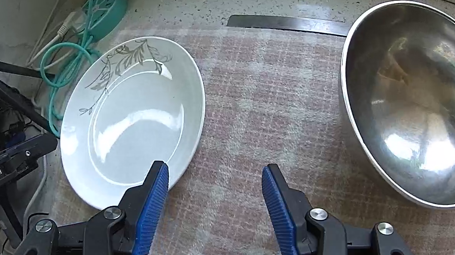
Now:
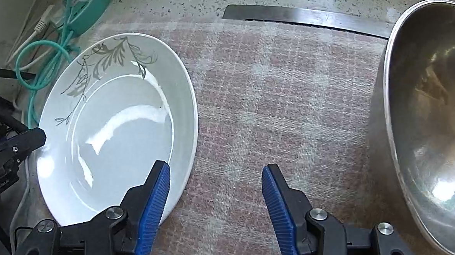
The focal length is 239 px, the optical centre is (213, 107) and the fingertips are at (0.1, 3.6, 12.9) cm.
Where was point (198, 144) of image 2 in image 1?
[204, 125]
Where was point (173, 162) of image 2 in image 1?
[182, 143]
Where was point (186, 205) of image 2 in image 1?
[194, 176]
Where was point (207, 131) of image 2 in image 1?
[213, 115]
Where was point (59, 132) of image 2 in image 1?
[83, 120]
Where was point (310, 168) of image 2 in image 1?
[296, 143]
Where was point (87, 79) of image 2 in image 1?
[110, 75]
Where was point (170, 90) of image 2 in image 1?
[183, 83]
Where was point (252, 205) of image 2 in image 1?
[249, 174]
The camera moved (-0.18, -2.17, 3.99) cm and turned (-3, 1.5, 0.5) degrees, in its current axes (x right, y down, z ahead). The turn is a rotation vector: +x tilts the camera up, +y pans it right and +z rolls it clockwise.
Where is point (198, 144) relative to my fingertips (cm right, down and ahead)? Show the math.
Same point in image 1: (204, 125)
Lens distortion: small
Corrected for the turn = (204, 125) rotated by (3, -1.5, -0.5) degrees = (198, 113)
Shift in y = 113 - 144 = -31 px
Pixels from centre = 113 - 107 = 6 px
Depth = (focal length * move down - pixels from centre * move ahead) / shift = (239 * (-2.17) - 6 * 3.99) / (-31) = (-518.63 - 23.94) / (-31) = -542.57 / (-31) = 17.5 cm
Right of the camera = (x - centre x) * depth / focal length = (198 - 213) * 17.5 / 239 = -1.1 cm
Down from the camera = (y - centre y) * depth / focal length = (144 - 107) * 17.5 / 239 = 2.7 cm
From the fingertips = (right, down, depth) - fingertips = (-1.1, 2.7, 17.5) - (0.1, 3.6, 12.9) = (-1.2, -0.9, 4.6) cm
Is that point where the fingertips would close? no
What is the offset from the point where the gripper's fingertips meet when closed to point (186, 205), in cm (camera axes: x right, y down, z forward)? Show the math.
Same point in image 1: (194, 176)
Lens distortion: too large to triangulate
Depth by eye ≈ 16.1 cm
Right of the camera ≈ -1.9 cm
Down from the camera ≈ 7.1 cm
From the fingertips = (right, down, depth) - fingertips = (-1.9, 7.1, 16.1) - (0.1, 3.6, 12.9) = (-2.0, 3.5, 3.2) cm
Is that point where the fingertips would close? no
